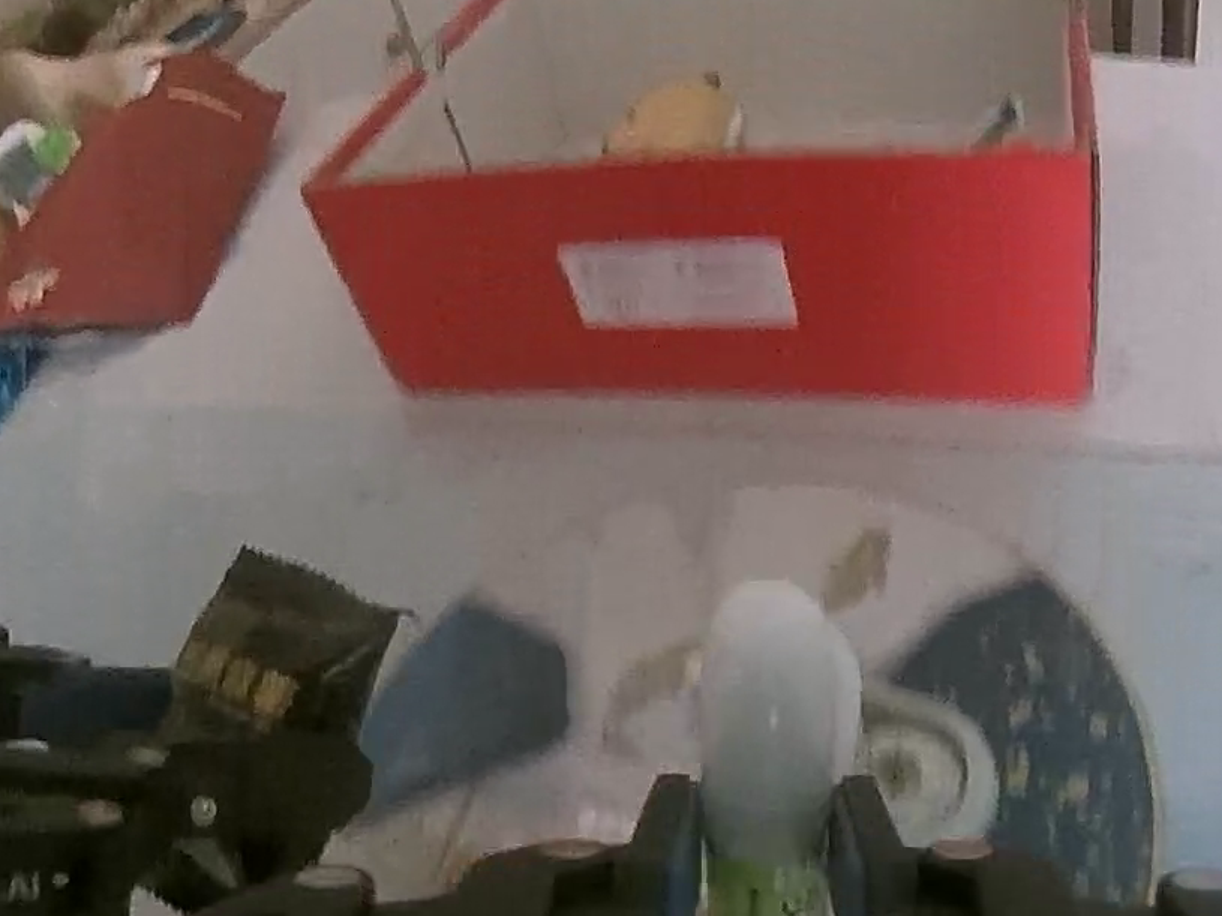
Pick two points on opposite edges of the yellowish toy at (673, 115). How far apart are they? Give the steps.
Real size ≈ 4.8 cm
Opposite edges: (622, 118), (739, 112)
Size in the image = √((739 - 622)² + (118 - 112)²) = 117 px
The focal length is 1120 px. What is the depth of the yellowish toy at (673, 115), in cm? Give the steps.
Distance = focal length × real size / size in the image = 1120 × 4.8 / 117 = 45.9 cm
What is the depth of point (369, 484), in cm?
42.1
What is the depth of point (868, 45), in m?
0.494
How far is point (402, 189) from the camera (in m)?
0.357
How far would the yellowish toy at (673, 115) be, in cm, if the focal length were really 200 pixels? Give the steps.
Distance = focal length × real size / size in the image = 200 × 4.8 / 117 = 8.2 cm
